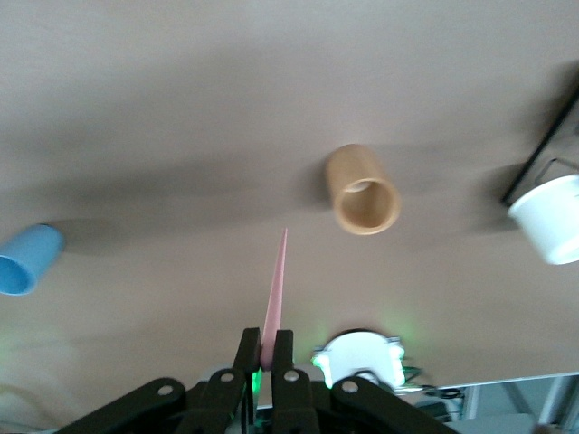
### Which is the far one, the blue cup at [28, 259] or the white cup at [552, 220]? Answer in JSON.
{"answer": "blue cup"}

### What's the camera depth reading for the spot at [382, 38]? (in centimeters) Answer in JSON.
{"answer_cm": 44.9}

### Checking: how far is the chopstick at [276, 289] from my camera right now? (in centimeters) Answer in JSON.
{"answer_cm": 22.0}

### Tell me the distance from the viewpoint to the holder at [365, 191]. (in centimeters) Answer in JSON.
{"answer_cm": 53.6}

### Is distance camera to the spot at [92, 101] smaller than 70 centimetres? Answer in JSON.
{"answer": true}

